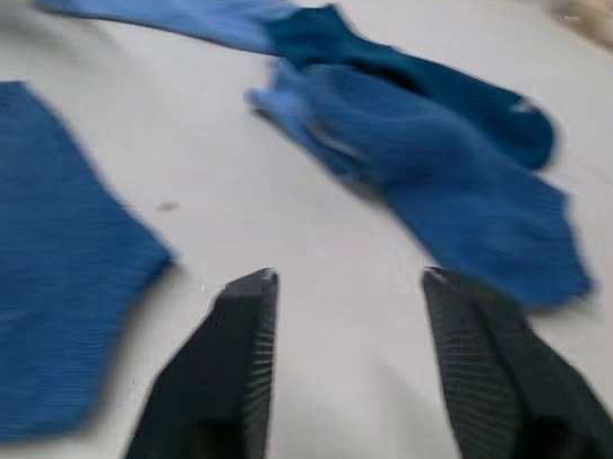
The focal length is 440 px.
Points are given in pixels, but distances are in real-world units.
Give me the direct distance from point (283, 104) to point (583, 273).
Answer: 6.8 inches
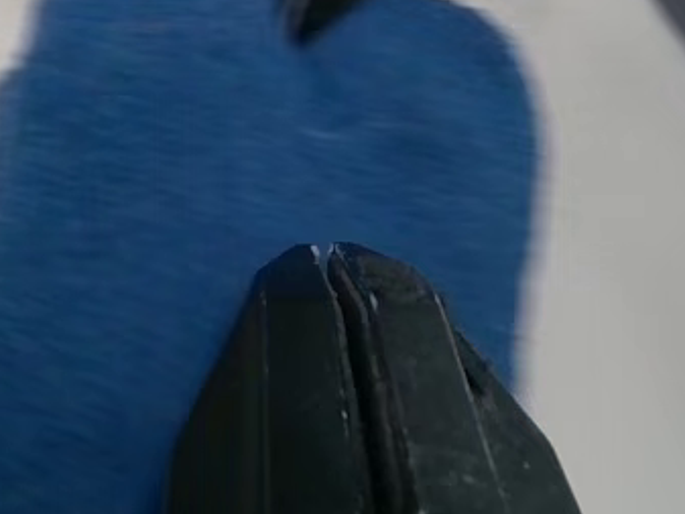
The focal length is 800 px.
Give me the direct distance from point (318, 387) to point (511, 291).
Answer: 2.4 inches
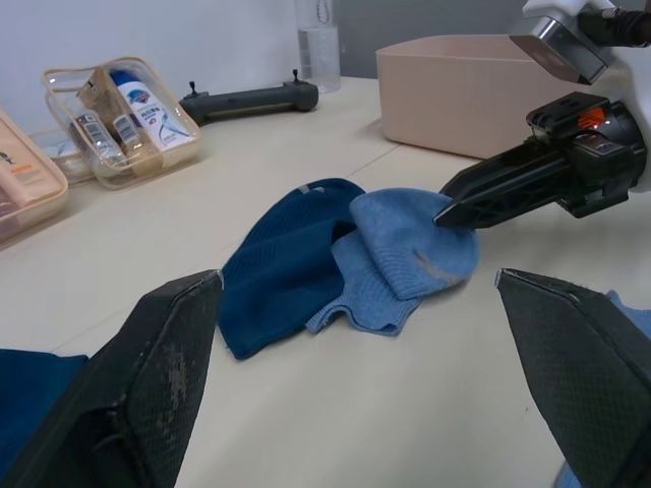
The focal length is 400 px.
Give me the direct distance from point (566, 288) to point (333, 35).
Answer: 28.4 inches
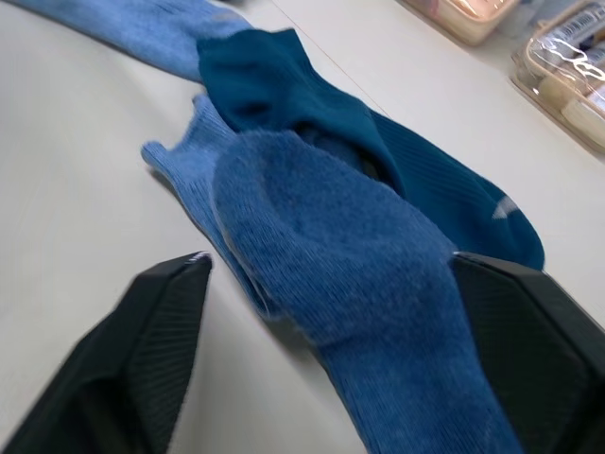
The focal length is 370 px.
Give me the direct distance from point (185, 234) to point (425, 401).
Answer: 3.8 inches
